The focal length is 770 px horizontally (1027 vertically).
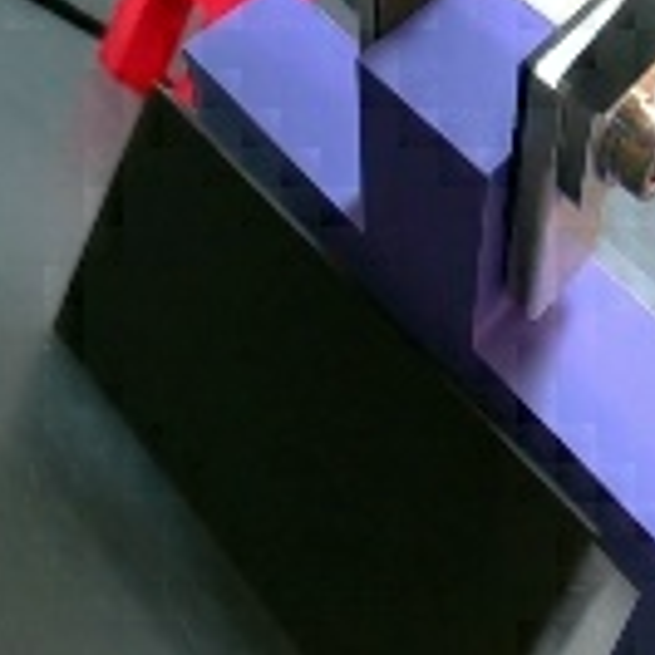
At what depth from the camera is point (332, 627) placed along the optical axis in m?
0.146

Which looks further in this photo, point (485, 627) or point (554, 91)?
point (485, 627)

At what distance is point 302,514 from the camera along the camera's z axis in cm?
15.1

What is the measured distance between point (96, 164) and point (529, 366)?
0.210 metres

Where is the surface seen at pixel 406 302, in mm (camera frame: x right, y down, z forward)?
(16, -4, 153)

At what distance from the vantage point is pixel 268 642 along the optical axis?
146 millimetres

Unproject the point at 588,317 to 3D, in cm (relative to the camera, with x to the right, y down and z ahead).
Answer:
(5.1, -0.1, 14.7)

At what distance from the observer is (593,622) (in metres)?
0.258

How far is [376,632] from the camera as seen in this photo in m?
0.142

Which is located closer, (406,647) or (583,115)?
(583,115)

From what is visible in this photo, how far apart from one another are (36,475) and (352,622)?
60mm

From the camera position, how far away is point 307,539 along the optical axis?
0.150 meters

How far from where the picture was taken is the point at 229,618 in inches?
5.69

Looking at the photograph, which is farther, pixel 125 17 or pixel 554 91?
pixel 125 17

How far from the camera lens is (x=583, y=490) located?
132 mm

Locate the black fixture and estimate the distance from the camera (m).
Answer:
[293,455], 0.154 m

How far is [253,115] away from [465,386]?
0.069 meters

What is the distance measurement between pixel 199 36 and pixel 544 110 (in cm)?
10.7
